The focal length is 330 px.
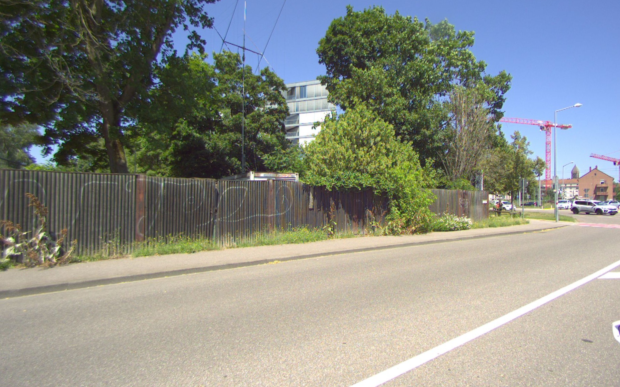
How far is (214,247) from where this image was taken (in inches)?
369

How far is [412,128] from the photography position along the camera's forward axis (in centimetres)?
2210

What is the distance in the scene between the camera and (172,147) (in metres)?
27.3

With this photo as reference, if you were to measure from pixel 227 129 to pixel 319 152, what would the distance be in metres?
13.1

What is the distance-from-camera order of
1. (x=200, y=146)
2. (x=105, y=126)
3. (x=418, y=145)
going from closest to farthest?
(x=105, y=126) → (x=418, y=145) → (x=200, y=146)

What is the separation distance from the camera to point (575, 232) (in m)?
15.3

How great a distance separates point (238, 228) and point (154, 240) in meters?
2.52

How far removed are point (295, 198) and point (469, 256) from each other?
19.1 feet

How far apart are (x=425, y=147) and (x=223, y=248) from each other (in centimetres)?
1669

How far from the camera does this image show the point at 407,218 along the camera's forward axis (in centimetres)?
1469

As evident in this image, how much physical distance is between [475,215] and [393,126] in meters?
7.14

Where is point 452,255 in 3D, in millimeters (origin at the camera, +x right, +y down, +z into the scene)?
(3910, 1632, 8995)

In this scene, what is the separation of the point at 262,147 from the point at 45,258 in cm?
2215

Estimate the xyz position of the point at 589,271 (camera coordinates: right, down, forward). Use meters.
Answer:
(5.91, 1.58, 6.92)

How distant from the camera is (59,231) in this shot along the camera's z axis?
7260mm

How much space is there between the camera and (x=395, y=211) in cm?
1478

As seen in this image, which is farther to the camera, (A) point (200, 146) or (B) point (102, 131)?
(A) point (200, 146)

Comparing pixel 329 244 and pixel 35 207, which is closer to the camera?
pixel 35 207

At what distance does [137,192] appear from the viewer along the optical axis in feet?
28.6

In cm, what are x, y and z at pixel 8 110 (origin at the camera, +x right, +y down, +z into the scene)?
(-1185, -312, 1293)

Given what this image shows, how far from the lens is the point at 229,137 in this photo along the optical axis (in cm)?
2755

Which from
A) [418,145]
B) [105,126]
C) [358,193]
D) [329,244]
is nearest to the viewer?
[329,244]

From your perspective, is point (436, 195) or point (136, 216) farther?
point (436, 195)
